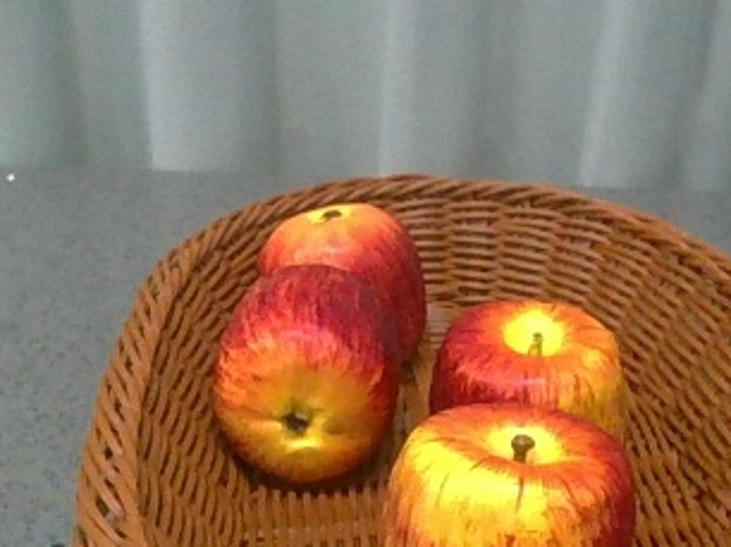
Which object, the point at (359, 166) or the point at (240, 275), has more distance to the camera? point at (359, 166)
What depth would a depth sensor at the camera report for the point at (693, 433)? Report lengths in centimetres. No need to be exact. 35
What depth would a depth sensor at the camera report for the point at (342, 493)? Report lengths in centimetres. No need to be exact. 33
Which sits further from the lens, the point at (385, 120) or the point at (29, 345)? point at (385, 120)
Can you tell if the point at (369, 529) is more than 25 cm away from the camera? Yes.
